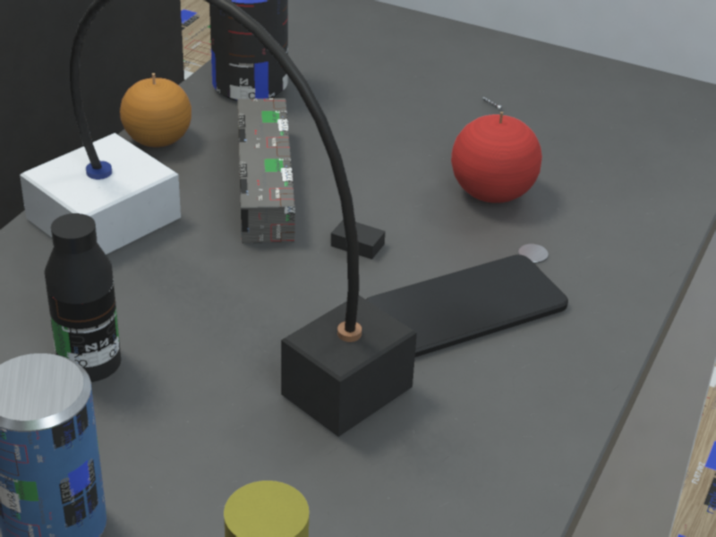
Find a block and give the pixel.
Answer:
(366, 239)

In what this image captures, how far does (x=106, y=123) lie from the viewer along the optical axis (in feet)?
5.065

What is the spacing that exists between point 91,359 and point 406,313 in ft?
0.790

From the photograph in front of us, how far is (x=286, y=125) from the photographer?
1.179 meters

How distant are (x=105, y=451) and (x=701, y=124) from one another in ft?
2.225

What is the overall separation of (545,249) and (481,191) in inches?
2.97

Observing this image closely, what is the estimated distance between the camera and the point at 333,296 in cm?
104.7

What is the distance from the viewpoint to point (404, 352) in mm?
933

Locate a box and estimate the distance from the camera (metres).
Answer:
(265, 172), 1.118 metres

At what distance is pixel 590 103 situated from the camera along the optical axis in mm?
1302

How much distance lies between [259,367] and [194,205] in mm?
217

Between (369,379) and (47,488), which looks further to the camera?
(369,379)

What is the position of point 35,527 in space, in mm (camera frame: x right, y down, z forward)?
(-195, 156, 801)

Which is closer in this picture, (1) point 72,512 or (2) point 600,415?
(1) point 72,512

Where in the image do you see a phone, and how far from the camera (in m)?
[473, 302], 1.034 m

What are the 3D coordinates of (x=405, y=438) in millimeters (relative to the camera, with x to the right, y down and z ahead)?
(33, 118, 925)

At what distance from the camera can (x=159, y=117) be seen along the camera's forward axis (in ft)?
3.851

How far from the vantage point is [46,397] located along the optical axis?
76.8 cm

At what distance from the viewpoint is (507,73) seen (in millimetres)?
1344

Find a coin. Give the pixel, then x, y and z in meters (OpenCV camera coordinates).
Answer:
[534, 252], at (0.146, -0.013, 1.099)

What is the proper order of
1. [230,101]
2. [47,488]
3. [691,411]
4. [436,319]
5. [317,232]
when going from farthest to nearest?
[691,411] > [230,101] > [317,232] > [436,319] > [47,488]
